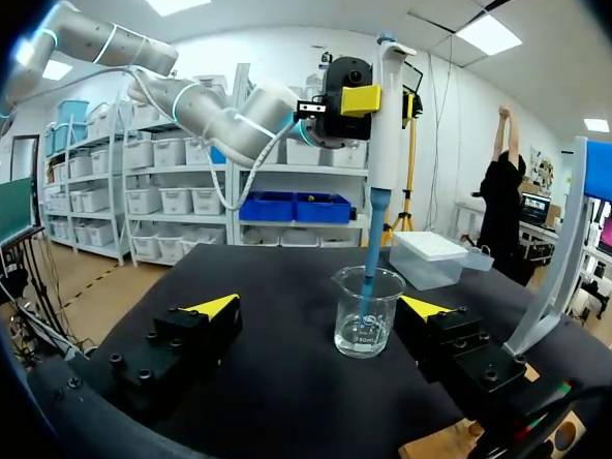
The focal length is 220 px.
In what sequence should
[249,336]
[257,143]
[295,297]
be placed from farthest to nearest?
[257,143], [295,297], [249,336]

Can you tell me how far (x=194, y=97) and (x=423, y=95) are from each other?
8.250 ft

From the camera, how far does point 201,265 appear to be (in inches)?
15.02

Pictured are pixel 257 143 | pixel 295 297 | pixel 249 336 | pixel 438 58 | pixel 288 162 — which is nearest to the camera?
pixel 249 336

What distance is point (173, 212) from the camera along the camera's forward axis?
65.14 inches

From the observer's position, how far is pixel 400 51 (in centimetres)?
11.0

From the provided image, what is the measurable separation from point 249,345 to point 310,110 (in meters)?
0.265

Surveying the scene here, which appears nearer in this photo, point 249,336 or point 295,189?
point 249,336

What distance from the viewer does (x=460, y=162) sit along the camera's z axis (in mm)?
2116

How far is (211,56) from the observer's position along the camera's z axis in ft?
5.456

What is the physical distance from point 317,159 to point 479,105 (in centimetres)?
253.4

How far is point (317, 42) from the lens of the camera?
1686 mm

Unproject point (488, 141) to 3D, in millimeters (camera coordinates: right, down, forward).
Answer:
(2492, -1208, 2027)

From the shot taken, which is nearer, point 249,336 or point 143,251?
point 249,336

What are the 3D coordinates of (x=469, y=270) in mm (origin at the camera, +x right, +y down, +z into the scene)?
(348, 91, 365)

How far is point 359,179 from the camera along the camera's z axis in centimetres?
213.0

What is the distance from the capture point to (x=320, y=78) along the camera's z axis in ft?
5.953

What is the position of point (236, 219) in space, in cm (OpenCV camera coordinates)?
(-54.3, -7.4, 163.9)

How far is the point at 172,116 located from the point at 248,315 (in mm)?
433

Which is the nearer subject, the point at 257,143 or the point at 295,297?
the point at 295,297

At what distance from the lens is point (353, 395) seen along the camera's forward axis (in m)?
0.146

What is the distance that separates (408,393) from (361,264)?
0.954 feet

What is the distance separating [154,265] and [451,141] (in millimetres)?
3586
